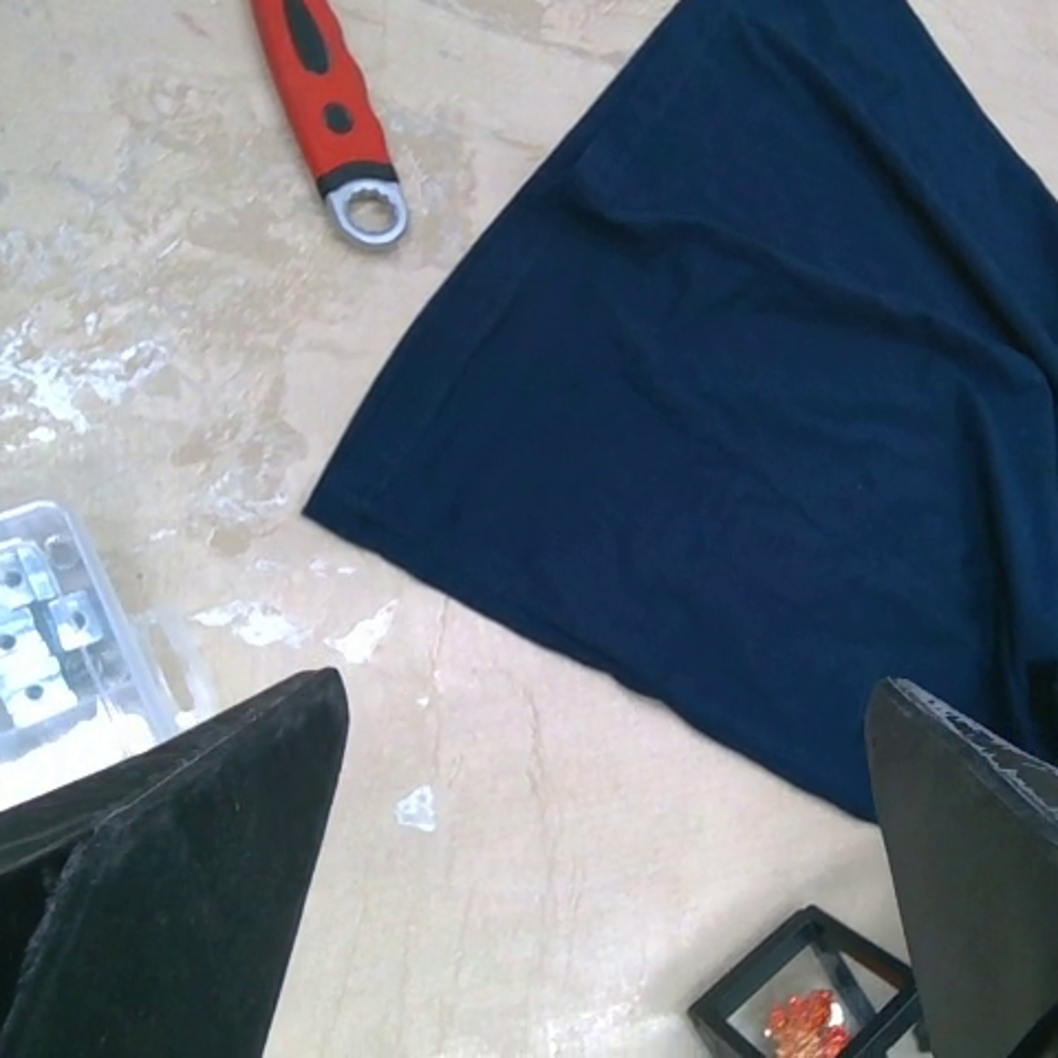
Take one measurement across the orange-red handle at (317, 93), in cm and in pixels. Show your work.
Actual size ≈ 3.5 cm
Endpoints: (285, 105), (362, 77)
Apparent size = √((362 - 285)² + (105 - 77)²) = 82 px
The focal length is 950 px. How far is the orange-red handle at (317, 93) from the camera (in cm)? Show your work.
Depth = focal length × actual size / apparent size = 950 × 3.5 / 82 = 40.5 cm
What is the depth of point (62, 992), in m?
0.077
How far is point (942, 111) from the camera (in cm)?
54.2
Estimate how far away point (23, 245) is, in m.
0.355
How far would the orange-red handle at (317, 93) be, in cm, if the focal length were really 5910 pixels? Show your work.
Depth = focal length × actual size / apparent size = 5910 × 3.5 / 82 = 252.3 cm
